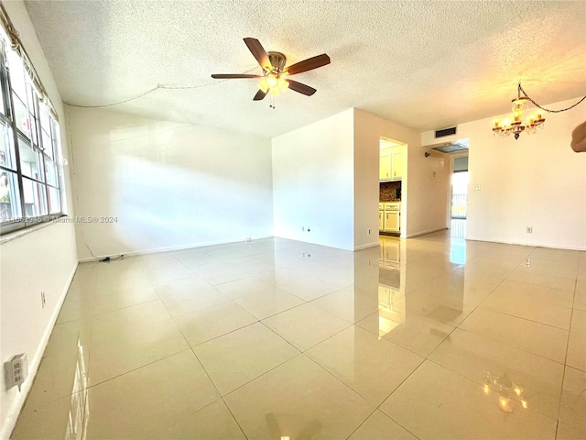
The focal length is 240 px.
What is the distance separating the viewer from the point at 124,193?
14.5 ft

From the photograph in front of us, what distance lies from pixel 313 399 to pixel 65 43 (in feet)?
12.6

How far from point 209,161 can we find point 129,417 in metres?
4.89

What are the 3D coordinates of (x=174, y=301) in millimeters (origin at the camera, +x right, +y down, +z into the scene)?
(-1236, 845, 2471)

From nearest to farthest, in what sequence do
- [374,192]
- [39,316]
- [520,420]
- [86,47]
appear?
[520,420] < [39,316] < [86,47] < [374,192]

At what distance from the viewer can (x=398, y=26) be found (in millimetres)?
2270

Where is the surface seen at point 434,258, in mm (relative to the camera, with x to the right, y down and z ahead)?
(2366, 636, 3963)

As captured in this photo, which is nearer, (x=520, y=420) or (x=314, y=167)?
(x=520, y=420)

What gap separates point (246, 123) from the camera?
5.04 m

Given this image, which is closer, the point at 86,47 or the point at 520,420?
the point at 520,420

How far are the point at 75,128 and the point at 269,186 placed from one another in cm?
390

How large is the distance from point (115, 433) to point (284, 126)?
208 inches

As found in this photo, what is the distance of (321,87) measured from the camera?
3480 millimetres

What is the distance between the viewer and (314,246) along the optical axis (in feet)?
17.0

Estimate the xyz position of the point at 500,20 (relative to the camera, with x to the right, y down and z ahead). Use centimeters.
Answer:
(195, -187, 222)

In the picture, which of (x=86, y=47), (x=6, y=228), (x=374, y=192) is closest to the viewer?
(x=6, y=228)

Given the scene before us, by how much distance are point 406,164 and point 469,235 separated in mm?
2175

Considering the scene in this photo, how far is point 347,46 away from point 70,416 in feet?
11.7

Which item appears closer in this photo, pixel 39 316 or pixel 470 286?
pixel 39 316

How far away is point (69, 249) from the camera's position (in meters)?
3.26

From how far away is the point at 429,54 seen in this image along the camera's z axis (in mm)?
2701

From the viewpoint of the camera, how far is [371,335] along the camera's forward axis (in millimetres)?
1773

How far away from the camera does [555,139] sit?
4336 mm
